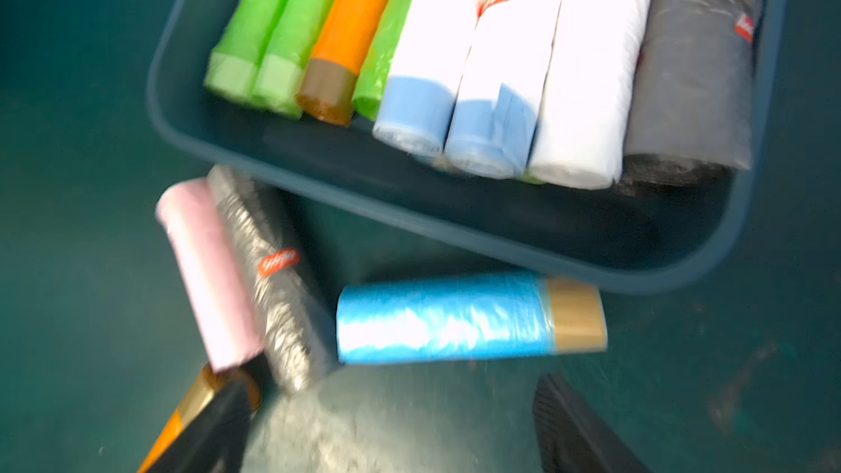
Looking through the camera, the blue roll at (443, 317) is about 215 mm away.
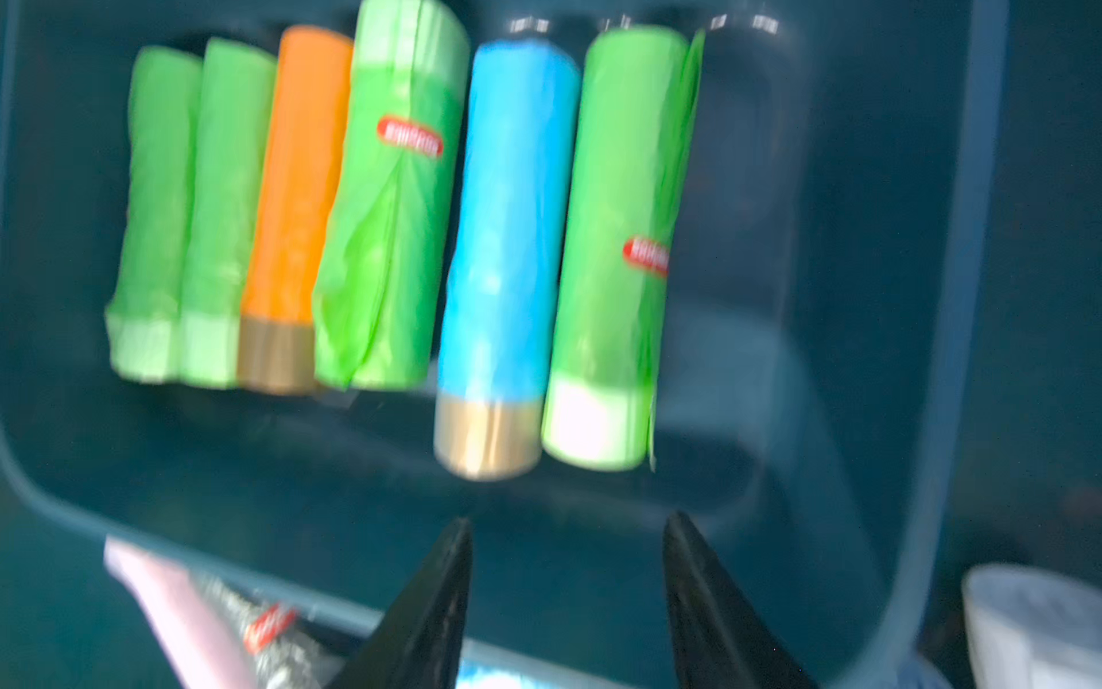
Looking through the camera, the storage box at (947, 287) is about 92 mm away.
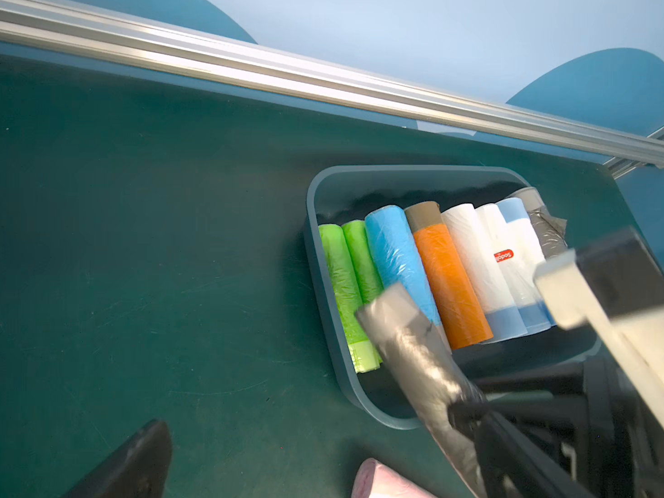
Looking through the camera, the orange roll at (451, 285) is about 298 mm away.
